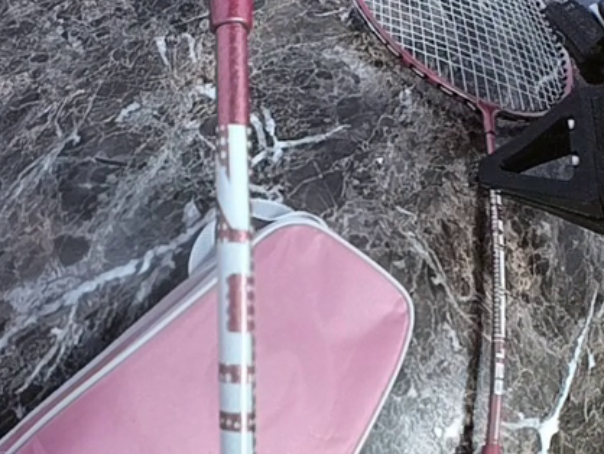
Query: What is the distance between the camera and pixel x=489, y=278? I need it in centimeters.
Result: 26.7cm
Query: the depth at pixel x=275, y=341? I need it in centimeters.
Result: 19.9cm
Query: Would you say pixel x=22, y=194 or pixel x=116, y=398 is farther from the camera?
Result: Pixel x=22, y=194
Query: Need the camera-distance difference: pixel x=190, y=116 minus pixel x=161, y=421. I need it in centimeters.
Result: 8.0cm
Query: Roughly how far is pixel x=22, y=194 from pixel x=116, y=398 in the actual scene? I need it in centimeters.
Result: 11.4cm
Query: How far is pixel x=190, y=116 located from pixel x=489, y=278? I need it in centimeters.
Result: 18.6cm
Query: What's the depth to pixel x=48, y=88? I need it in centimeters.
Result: 23.8cm
